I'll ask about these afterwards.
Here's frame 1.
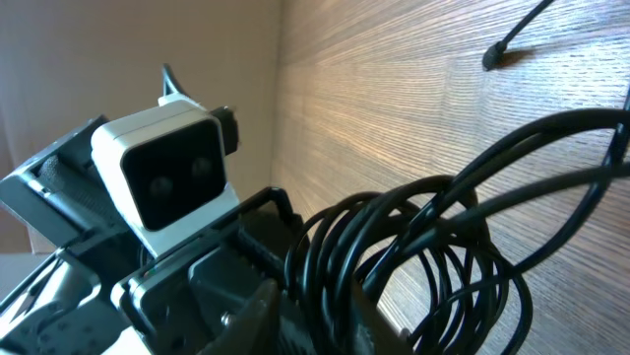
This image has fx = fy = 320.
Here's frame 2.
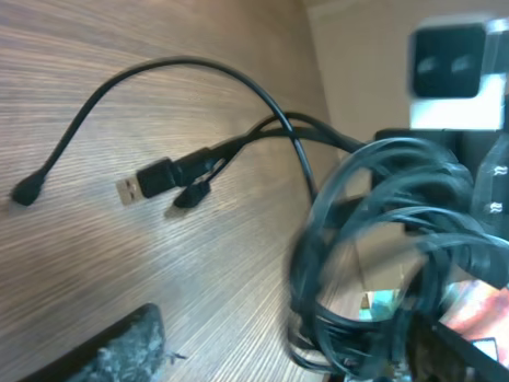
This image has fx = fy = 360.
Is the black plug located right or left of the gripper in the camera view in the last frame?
left
